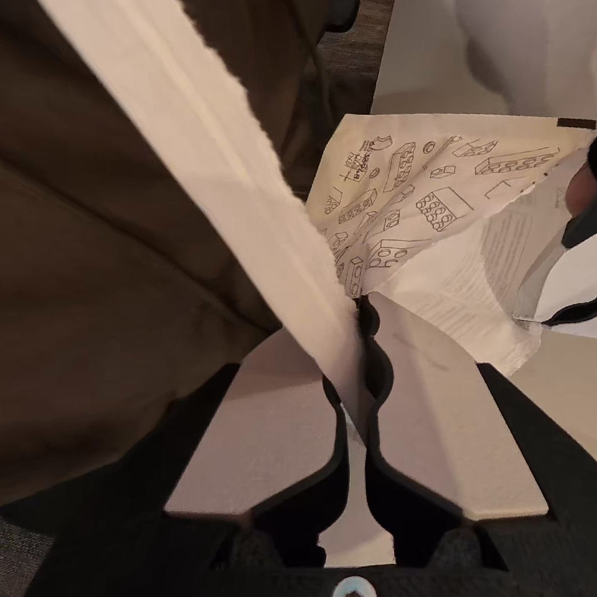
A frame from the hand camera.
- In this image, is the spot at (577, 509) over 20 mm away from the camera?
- yes
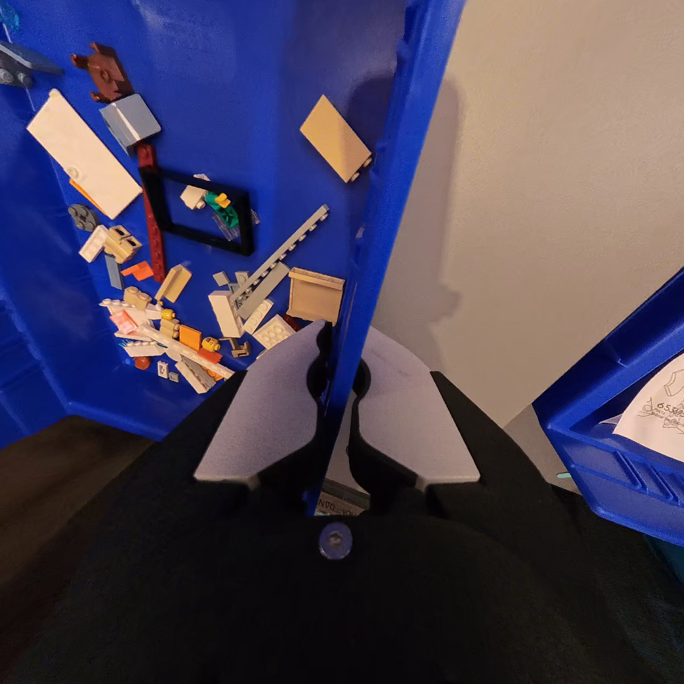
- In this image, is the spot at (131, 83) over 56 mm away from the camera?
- yes
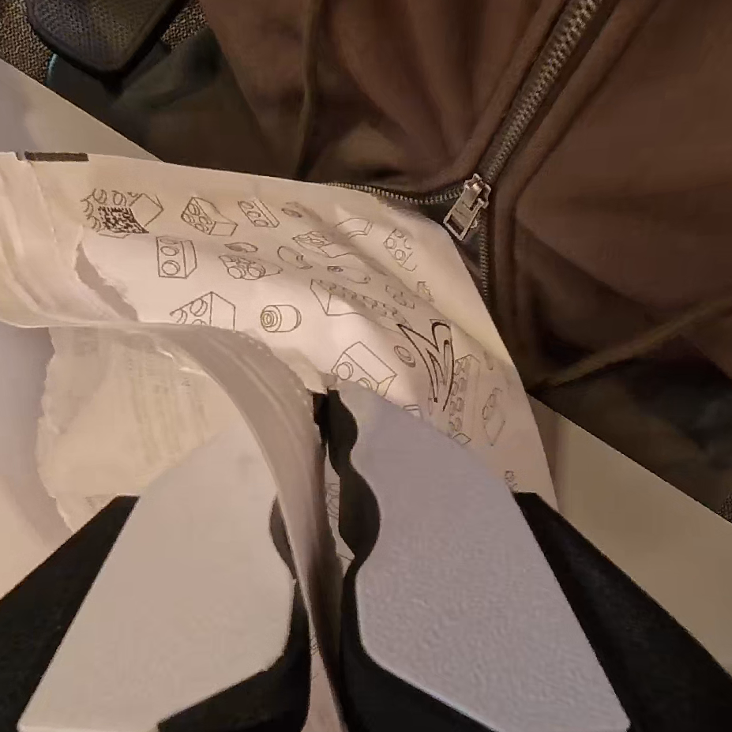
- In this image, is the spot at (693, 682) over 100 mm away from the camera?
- no
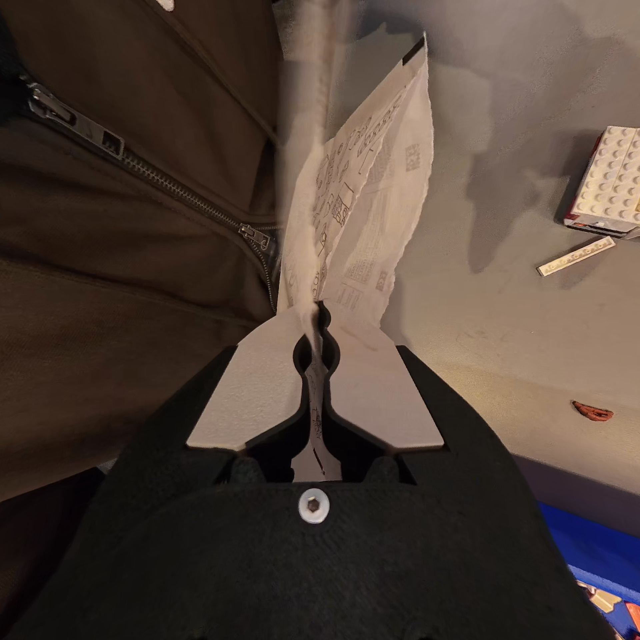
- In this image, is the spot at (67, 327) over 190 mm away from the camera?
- no
